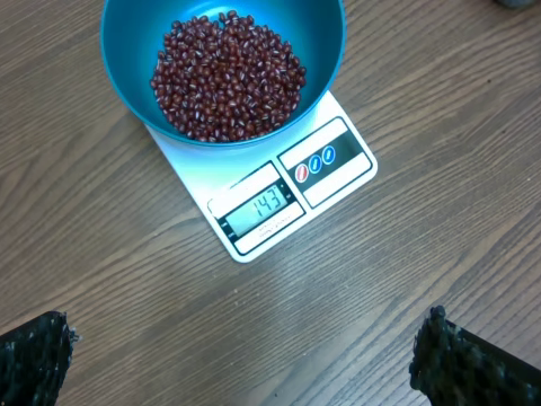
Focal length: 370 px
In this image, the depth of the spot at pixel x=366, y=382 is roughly 31.7 cm.
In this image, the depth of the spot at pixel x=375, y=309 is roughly 32.6 cm.
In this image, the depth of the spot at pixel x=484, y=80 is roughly 36.1 cm.
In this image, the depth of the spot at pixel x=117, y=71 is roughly 24.9 cm.
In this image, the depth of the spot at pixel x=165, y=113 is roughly 28.7 cm.
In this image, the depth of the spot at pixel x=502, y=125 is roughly 35.5 cm.
